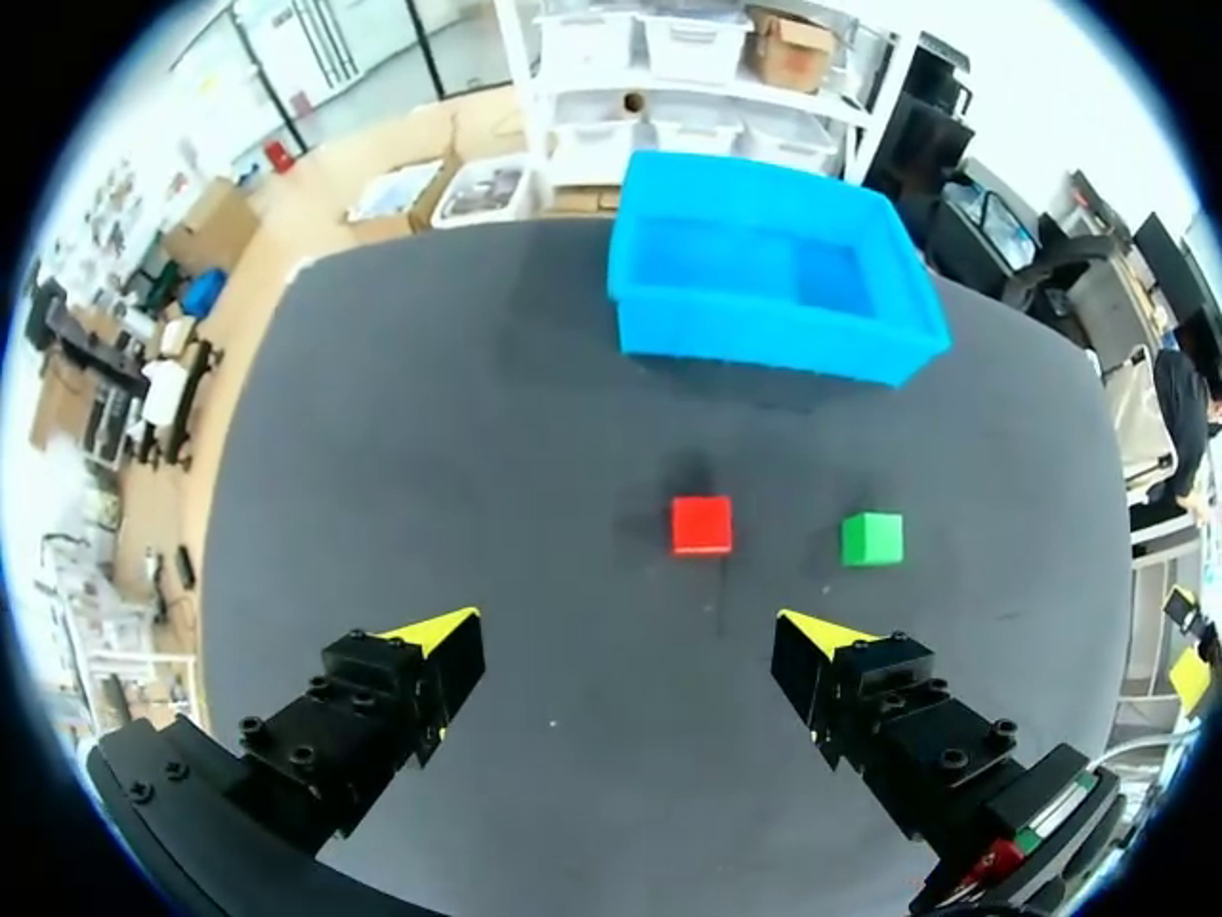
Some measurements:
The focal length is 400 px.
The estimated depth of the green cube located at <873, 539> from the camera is 20.6 cm.
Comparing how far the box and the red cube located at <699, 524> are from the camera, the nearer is the red cube.
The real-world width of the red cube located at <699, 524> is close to 3.3 cm.
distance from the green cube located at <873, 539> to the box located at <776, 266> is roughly 23.2 cm
